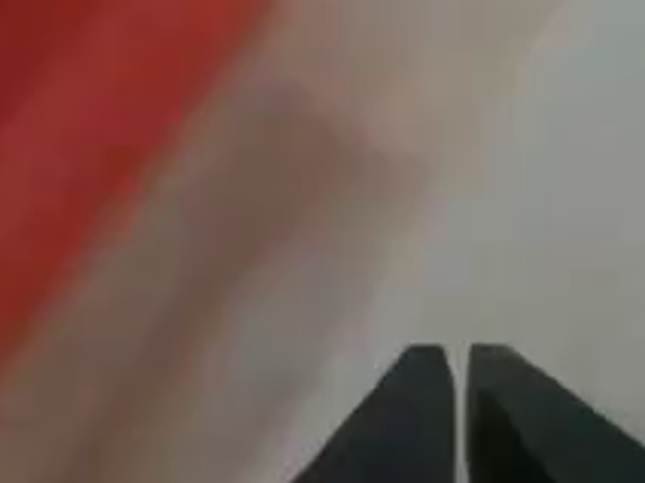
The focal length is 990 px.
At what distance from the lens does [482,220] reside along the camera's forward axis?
151mm

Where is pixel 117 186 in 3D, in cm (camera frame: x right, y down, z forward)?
(-3.2, -0.9, 15.8)

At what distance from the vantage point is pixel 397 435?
8.0 centimetres

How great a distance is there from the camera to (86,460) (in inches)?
5.85

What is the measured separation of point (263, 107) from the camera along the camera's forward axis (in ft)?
0.520

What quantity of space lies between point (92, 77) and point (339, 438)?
0.099 m

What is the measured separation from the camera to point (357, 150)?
156 mm

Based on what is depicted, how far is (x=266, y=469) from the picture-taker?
0.480ft

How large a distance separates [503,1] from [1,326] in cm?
9.4

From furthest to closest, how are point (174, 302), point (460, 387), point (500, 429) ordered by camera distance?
1. point (174, 302)
2. point (460, 387)
3. point (500, 429)

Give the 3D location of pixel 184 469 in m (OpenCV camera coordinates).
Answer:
(-0.020, 0.033, 0.147)

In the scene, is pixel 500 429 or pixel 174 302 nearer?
pixel 500 429

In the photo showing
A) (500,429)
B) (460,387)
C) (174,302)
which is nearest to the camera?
(500,429)

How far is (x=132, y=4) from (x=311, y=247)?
51 mm

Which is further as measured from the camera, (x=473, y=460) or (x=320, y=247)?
(x=320, y=247)

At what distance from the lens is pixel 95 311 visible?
154 millimetres

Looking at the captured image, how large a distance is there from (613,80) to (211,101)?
64 mm

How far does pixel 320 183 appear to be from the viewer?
0.155 m

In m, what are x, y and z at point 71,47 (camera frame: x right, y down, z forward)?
(-0.041, -0.032, 0.163)

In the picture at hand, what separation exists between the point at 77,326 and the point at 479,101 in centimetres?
7.2

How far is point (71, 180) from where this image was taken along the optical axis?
0.158m

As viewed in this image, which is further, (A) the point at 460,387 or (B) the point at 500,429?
(A) the point at 460,387

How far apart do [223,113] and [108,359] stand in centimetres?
4.2
